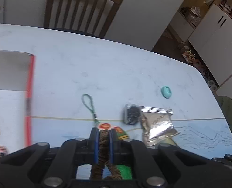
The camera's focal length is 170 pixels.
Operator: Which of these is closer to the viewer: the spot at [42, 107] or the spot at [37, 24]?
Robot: spot at [42, 107]
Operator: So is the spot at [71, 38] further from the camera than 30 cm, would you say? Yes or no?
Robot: Yes
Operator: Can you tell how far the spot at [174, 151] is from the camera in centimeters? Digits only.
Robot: 9.2
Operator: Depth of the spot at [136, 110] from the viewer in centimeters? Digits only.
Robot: 40.3
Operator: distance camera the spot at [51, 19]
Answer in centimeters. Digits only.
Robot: 99.1
